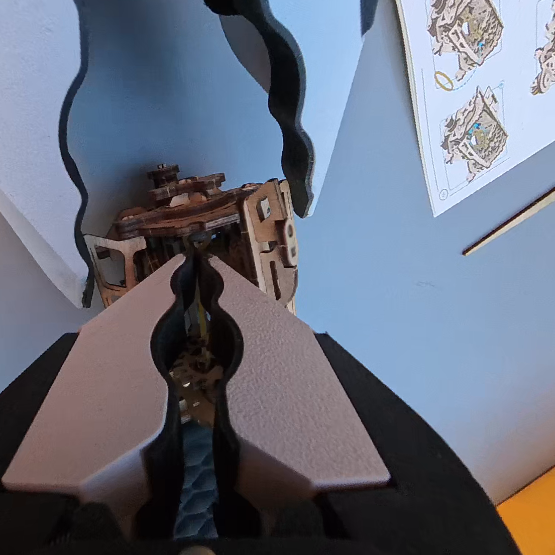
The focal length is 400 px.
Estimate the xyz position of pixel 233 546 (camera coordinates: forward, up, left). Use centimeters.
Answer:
(5.1, -3.5, 0.6)

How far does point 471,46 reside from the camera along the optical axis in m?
0.234

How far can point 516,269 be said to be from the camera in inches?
12.22

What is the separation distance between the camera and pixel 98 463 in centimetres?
6.1

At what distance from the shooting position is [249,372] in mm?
85

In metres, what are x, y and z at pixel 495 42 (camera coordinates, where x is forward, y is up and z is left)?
(0.242, 0.121, -0.109)

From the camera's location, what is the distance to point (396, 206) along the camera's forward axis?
24.6 cm

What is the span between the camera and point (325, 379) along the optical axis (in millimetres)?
86

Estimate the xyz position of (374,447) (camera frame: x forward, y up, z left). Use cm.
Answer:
(7.3, -3.0, -1.6)

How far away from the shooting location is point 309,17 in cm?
10.4

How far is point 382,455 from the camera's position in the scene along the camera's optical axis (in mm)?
72

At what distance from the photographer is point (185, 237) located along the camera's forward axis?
0.430ft
